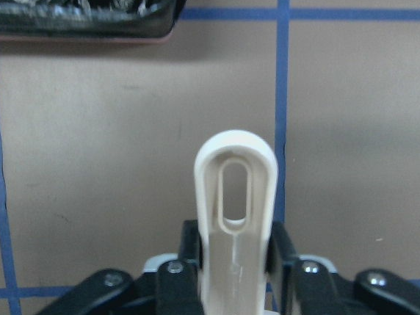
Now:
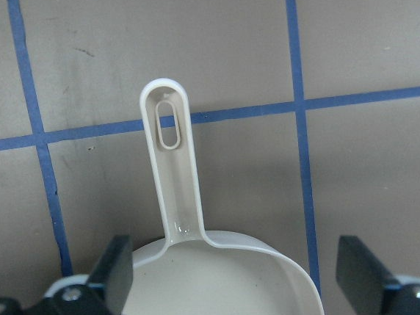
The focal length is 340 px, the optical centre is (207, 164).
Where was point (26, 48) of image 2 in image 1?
[7, 208]
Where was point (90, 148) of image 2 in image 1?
hidden
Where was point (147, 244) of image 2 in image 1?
out of view
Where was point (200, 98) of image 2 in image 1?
hidden
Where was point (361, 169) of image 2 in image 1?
out of view
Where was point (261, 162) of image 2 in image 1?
out of view
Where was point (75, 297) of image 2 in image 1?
on the gripper
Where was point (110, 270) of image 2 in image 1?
on the gripper
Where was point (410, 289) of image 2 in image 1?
on the gripper
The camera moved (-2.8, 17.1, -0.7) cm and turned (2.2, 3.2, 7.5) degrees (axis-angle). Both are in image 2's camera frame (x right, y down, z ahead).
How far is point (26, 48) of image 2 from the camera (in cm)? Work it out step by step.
In image 1: (7, 208)
Lens distortion: small
With the camera's turn undone = (7, 208) rotated by (-2.2, -3.2, -7.5) degrees = (-12, 251)
Parallax in y = 251 - 48 = 203 px
Pixels from centre = 251 - 164 = 87 px
Depth = (focal length × move down - pixels from centre × move ahead) / parallax = (340 × 17.1 - 87 × (-0.7)) / 203 = (5814 - (-60.9)) / 203 = 5874.9 / 203 = 28.9 cm
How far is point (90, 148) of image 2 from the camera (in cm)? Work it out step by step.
In image 1: hidden, so can't triangulate
Depth by eye ≈ 30.0 cm
